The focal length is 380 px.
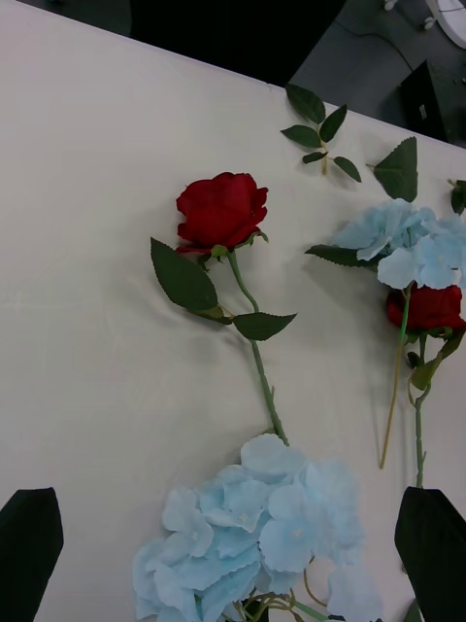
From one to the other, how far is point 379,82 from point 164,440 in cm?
249.2

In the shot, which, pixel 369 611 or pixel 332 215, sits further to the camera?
pixel 332 215

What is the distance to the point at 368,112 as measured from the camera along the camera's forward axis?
2.00 m

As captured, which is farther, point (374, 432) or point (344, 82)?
point (344, 82)

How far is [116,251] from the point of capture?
1.060 feet

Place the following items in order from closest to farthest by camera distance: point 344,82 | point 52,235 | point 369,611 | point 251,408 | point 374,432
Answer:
point 369,611, point 52,235, point 251,408, point 374,432, point 344,82

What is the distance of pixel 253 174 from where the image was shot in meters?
0.42

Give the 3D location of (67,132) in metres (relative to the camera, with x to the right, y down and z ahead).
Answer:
(-0.144, -0.157, 0.333)

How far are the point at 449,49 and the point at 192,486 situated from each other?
3565mm

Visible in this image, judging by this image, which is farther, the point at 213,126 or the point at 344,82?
the point at 344,82

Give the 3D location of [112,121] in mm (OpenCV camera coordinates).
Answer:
(-112, -179, 357)

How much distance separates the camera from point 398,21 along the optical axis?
2461 millimetres

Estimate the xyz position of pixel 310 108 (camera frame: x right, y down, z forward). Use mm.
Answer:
(102, -261, 487)

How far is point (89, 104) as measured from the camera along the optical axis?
35.1 centimetres

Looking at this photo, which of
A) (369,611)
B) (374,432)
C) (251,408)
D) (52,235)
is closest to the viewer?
(369,611)

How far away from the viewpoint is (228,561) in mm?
228

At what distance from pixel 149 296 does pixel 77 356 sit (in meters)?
0.08

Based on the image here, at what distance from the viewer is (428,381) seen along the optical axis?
411 millimetres

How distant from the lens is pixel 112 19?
52.80 inches

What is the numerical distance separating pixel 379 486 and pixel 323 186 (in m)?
0.35

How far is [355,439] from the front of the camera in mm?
386

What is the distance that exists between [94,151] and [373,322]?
1.135ft

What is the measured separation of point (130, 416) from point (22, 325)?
0.340 feet
